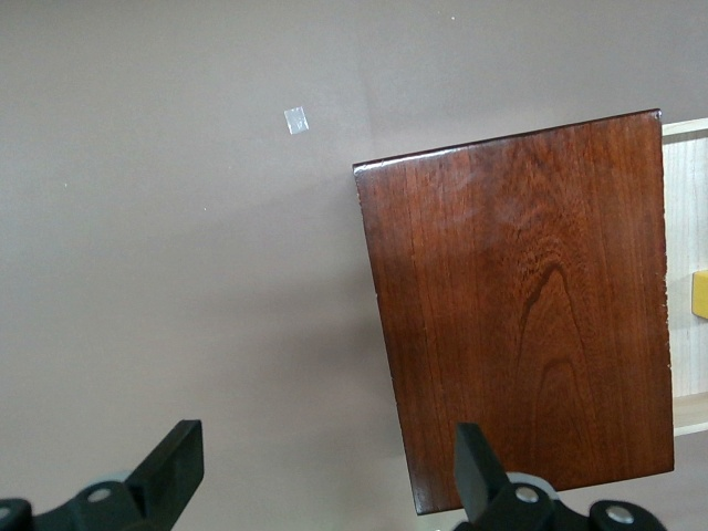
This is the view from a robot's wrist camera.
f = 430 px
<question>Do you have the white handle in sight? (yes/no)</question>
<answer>No.</answer>
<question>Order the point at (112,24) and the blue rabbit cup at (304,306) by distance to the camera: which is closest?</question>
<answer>Blue rabbit cup not visible.</answer>
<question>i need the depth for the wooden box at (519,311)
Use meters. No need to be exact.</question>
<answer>0.38 m.</answer>
